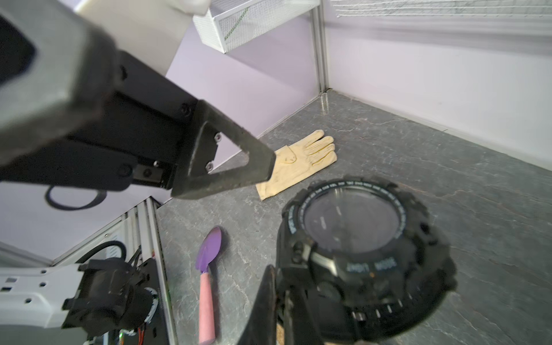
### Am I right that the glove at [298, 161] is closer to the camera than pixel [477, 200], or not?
no

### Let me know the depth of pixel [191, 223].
50.3 centimetres

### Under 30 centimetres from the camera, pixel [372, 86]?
no

